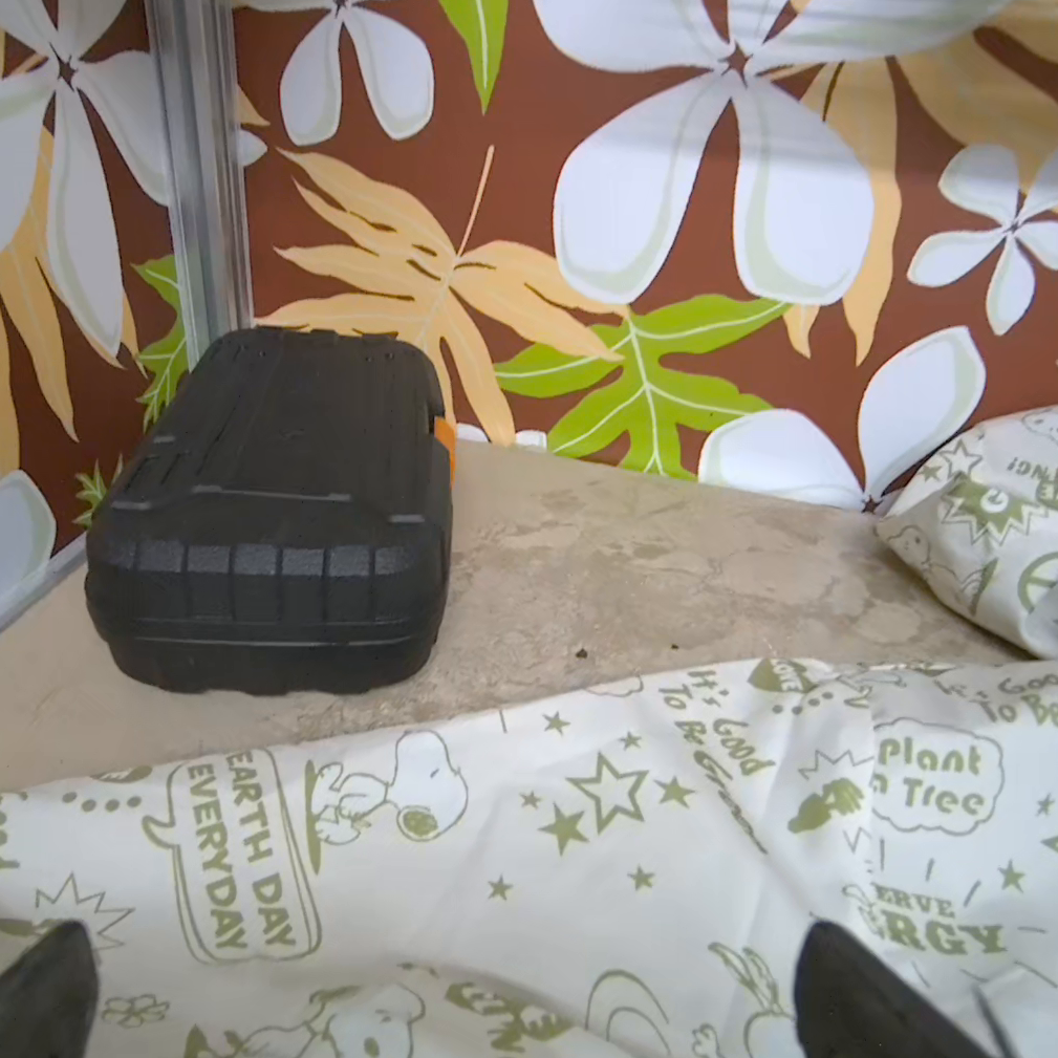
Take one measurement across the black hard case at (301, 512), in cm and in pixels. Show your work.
Physical span: about 13.4 cm
Edges: (102, 507), (450, 516)
Apparent span = sqrt((450 - 102)^2 + (516 - 507)^2) = 348 px
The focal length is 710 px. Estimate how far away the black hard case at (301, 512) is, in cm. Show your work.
Distance = focal length * physical span / apparent span = 710 * 13.4 / 348 = 27.3 cm
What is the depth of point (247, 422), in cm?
32.8
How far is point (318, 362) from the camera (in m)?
0.395
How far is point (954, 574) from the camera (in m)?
0.347
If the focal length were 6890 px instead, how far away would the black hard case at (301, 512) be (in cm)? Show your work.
Distance = focal length * physical span / apparent span = 6890 * 13.4 / 348 = 265.3 cm
